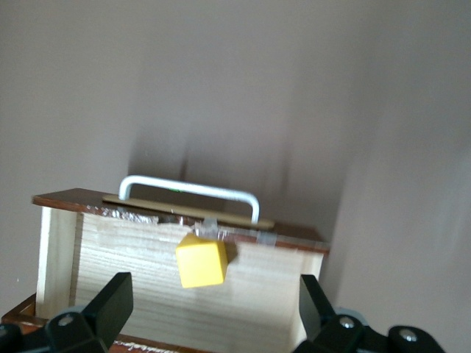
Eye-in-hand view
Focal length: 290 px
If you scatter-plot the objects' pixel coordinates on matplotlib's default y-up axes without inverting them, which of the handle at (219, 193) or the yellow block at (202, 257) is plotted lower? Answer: the handle
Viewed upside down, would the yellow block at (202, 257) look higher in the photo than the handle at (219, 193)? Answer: yes
